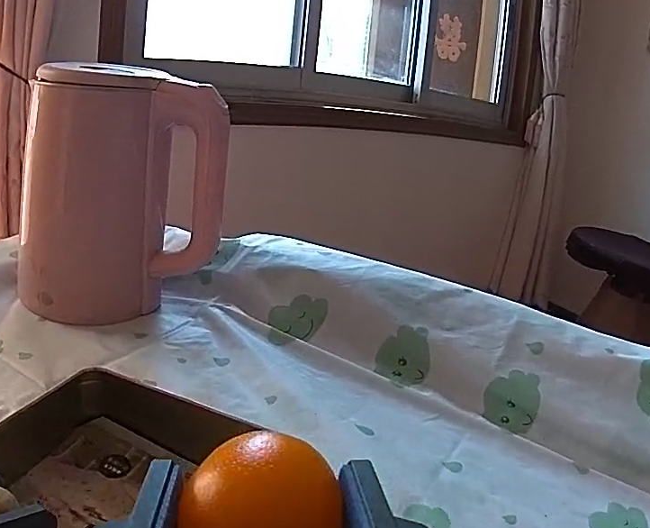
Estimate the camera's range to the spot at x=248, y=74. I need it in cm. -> Approx. 138 cm
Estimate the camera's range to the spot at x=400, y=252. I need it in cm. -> Approx. 193 cm
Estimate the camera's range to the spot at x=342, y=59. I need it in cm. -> Approx. 165 cm
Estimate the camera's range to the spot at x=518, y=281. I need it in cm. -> Approx. 230 cm
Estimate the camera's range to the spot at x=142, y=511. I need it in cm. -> Approx. 9 cm
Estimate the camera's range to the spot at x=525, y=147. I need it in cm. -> Approx. 227 cm
